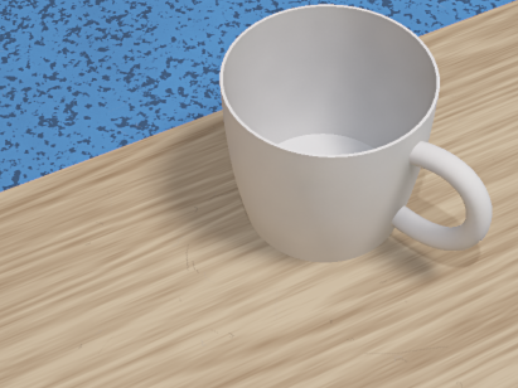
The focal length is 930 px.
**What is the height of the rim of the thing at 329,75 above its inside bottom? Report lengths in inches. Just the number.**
2.8

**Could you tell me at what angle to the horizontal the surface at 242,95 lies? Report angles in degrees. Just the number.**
86

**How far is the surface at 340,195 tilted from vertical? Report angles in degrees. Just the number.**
3

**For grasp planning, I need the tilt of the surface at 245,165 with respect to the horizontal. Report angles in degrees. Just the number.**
87

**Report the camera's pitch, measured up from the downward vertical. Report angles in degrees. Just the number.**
40

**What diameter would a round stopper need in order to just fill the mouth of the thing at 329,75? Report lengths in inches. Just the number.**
3.3

